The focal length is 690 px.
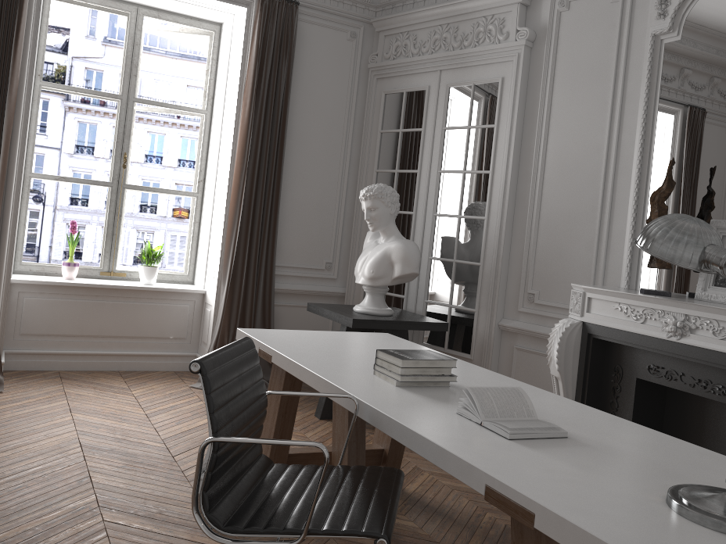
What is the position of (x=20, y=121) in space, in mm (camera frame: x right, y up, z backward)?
(-2380, 1045, -4714)

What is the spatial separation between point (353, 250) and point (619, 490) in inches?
170

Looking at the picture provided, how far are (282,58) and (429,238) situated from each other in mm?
1879

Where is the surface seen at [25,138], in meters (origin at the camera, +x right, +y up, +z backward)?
(-2.37, 0.94, -4.78)

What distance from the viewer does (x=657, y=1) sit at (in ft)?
13.2

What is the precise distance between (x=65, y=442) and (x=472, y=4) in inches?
157

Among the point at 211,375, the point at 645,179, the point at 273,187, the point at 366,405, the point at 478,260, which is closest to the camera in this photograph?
the point at 211,375

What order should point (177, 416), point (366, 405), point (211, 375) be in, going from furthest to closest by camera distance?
point (177, 416) → point (366, 405) → point (211, 375)

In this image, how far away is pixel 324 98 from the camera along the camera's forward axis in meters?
5.79

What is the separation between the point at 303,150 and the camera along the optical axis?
5747 mm

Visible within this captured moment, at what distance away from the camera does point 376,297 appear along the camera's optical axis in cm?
487

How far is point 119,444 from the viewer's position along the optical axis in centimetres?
388

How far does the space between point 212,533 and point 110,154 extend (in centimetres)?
739

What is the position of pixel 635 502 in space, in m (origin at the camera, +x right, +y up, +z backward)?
(0.64, -0.54, -1.66)

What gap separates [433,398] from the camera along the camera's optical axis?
2.50 metres

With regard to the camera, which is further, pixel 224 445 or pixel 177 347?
pixel 177 347

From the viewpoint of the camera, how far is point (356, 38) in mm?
5868

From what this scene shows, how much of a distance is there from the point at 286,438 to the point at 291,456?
14cm

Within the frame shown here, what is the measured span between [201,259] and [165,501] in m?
3.01

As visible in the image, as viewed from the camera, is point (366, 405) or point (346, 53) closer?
point (366, 405)

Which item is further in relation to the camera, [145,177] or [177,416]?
[145,177]

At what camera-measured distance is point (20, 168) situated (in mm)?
4779

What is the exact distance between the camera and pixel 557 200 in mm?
4603
